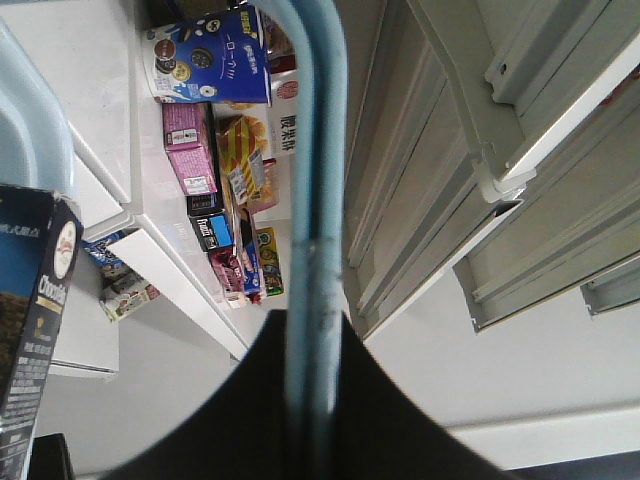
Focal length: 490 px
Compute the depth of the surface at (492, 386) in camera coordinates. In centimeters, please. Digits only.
125.6
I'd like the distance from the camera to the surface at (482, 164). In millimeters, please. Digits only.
374
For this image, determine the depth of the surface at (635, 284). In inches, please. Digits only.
41.6
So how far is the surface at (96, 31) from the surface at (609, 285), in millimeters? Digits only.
1191
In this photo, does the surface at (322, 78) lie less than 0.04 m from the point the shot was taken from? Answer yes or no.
No
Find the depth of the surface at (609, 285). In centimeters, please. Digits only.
113.7
